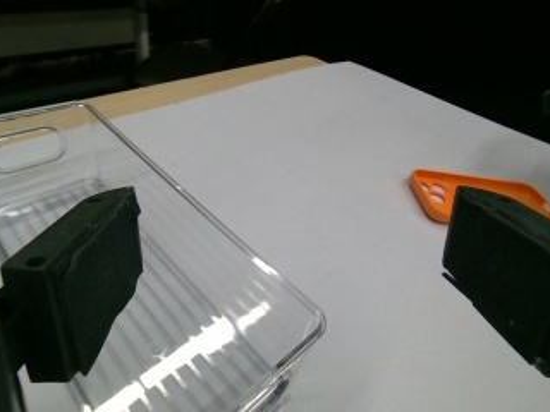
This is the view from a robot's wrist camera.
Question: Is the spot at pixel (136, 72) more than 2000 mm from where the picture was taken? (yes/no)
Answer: no

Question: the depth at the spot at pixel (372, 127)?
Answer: 505 mm

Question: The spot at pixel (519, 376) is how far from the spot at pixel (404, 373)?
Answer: 82 mm

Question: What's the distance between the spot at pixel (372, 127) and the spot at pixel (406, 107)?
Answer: 118 mm

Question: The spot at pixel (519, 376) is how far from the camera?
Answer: 249 mm

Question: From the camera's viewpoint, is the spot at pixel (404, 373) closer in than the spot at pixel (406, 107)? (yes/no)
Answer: yes

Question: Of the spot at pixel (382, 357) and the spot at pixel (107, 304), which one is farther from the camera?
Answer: the spot at pixel (382, 357)

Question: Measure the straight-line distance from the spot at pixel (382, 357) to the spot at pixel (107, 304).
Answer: 209 mm

